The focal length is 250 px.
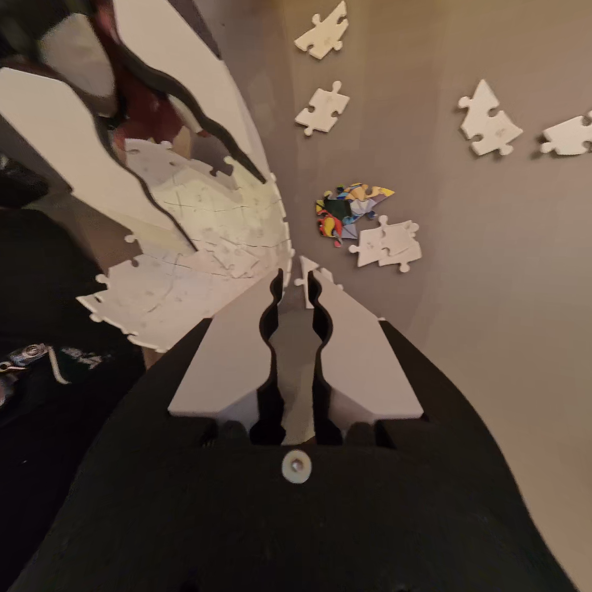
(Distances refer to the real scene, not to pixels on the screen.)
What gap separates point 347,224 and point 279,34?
0.164 meters

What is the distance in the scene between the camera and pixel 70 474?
0.180 meters

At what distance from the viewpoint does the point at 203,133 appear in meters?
0.175

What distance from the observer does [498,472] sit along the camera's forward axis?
53 mm

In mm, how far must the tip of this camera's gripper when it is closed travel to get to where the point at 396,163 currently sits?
106

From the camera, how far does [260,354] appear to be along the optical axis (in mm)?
80

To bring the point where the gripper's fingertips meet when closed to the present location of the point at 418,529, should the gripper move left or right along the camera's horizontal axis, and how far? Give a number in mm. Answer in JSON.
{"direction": "right", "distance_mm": 20}

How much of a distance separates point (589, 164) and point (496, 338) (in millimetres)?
110

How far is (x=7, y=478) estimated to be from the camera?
15.6 centimetres

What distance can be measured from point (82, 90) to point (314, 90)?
0.486 feet

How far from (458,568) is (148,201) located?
0.153 meters

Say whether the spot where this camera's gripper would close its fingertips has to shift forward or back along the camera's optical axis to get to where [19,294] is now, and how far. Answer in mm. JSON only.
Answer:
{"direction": "forward", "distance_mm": 43}

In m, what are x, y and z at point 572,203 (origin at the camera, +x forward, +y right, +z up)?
(0.143, 0.160, 0.053)

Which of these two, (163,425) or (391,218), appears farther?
(391,218)

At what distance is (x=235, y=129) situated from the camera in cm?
12.7

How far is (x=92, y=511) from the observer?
0.046 m

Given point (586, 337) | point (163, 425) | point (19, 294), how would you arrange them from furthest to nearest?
1. point (19, 294)
2. point (586, 337)
3. point (163, 425)

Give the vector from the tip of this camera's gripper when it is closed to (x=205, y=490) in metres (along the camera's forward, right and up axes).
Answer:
(-0.106, -0.017, -0.051)

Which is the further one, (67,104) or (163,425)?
(67,104)

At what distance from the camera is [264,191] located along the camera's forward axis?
0.163m

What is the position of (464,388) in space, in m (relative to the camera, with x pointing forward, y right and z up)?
(0.162, 0.110, -0.061)

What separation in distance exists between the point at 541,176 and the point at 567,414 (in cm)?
14.1

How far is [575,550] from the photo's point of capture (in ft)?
0.474

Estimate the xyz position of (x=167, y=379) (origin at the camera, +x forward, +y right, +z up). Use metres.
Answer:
(0.071, -0.037, -0.024)

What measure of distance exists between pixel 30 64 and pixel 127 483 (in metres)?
0.156

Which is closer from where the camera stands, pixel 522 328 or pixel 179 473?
pixel 179 473

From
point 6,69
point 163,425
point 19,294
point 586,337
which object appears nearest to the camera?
point 163,425
